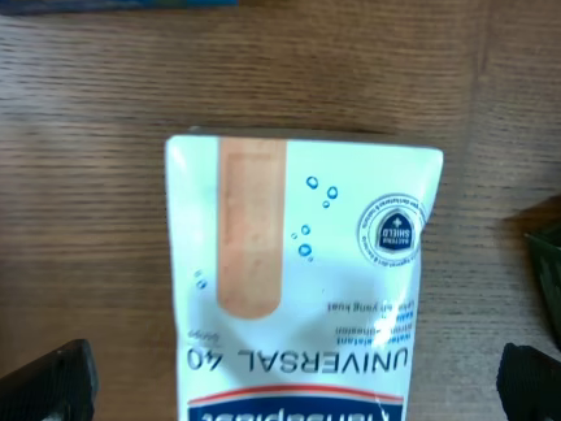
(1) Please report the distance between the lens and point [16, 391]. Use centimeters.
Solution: 7.2 cm
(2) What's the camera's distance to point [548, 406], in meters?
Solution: 0.075 m
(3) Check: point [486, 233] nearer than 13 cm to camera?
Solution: No
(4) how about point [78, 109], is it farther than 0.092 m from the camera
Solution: Yes
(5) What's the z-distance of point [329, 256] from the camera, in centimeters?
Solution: 12.5 cm
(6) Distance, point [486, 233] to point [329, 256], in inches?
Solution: 3.4 in
